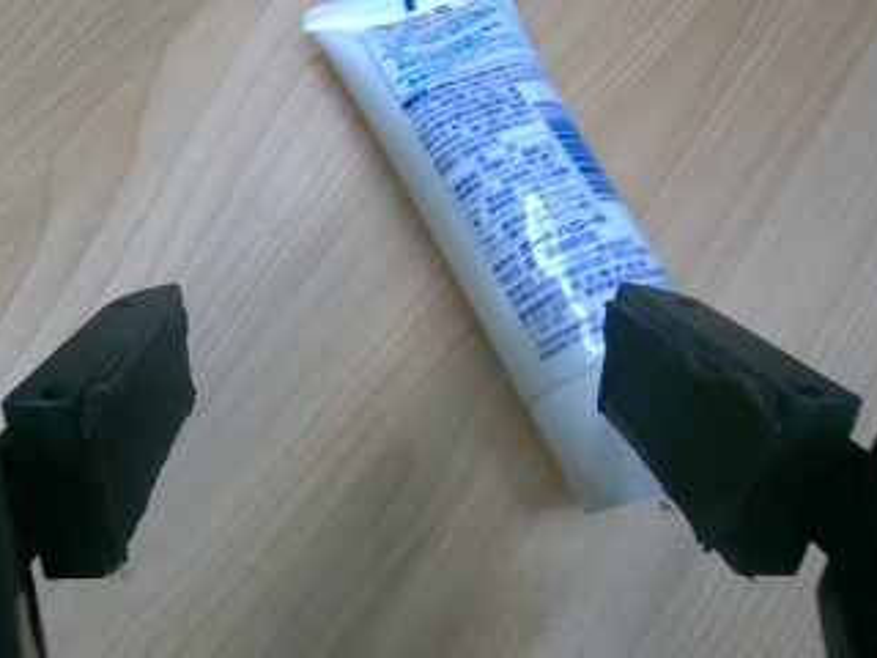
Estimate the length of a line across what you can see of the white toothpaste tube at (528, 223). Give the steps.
Physical size ≈ 3.9 cm
Edges: (453, 267), (605, 179)
Size in the image = √((605 - 453)² + (267 - 179)²) = 176 px
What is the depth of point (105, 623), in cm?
14.0
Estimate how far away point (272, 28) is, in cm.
18.6
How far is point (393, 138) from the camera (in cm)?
15.3
